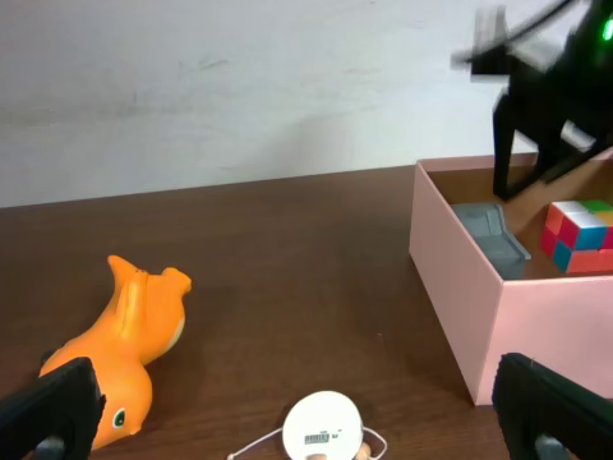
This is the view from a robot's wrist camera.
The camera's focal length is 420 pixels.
**Question:** To line the orange toy at <134, 332> up vertically with the colour cube at <588, 234> in the picture, must the orange toy at <134, 332> slide to the right?
**Answer:** yes

**Question:** If you sort the orange toy at <134, 332> and the colour cube at <588, 234> by x ascending, which is at index 0, the colour cube at <588, 234> or the orange toy at <134, 332>?
**Answer:** the orange toy

